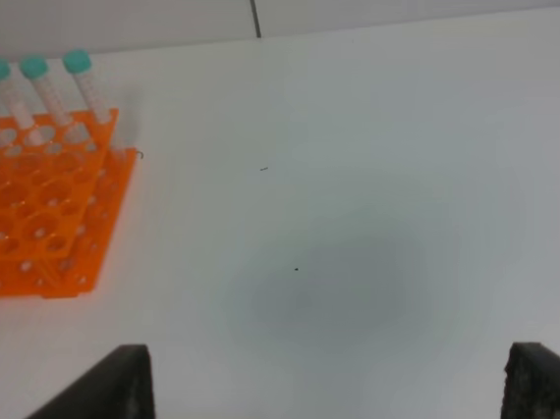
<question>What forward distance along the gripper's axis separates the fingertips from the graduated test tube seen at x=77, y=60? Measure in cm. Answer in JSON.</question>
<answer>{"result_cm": 40.3}</answer>
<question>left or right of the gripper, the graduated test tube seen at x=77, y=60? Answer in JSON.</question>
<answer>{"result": "left"}</answer>
